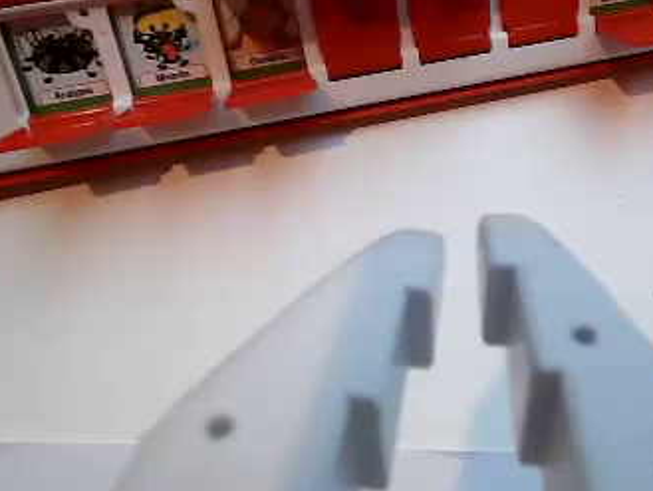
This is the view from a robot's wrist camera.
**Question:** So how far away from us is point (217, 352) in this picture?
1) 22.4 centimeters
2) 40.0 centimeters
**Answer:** 1) 22.4 centimeters

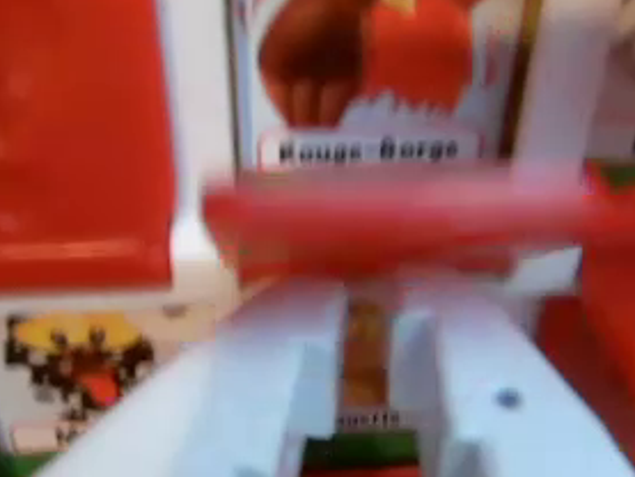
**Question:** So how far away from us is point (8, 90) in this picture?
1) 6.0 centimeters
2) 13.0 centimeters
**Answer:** 1) 6.0 centimeters

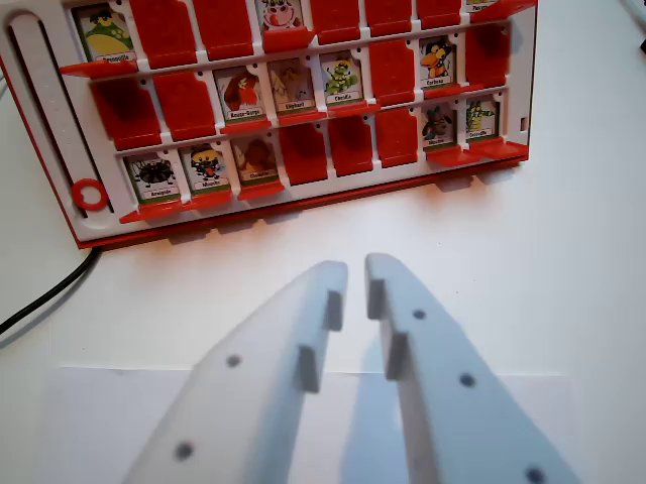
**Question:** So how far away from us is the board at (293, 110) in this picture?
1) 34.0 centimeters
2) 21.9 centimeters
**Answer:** 2) 21.9 centimeters

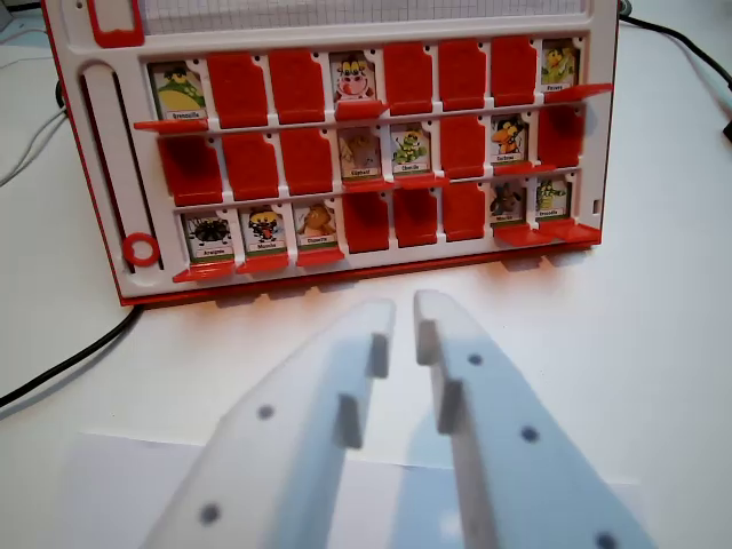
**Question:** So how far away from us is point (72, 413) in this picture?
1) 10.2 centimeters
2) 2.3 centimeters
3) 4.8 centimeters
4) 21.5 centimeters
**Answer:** 4) 21.5 centimeters

